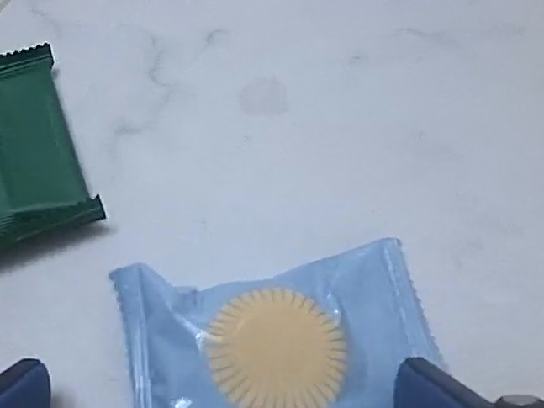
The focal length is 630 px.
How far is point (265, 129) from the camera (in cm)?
21.3
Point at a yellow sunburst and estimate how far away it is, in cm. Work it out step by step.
Pixel: (277, 349)
Opposite edges: (211, 370), (344, 340)
Size in pixels = √((344 − 211)² + (370 − 340)²) = 136 px
Real size ≈ 3.4 cm
Depth = focal length × real size / size in pixels = 630 × 3.4 / 136 = 15.8 cm
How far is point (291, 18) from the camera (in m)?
0.249
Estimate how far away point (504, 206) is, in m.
0.193
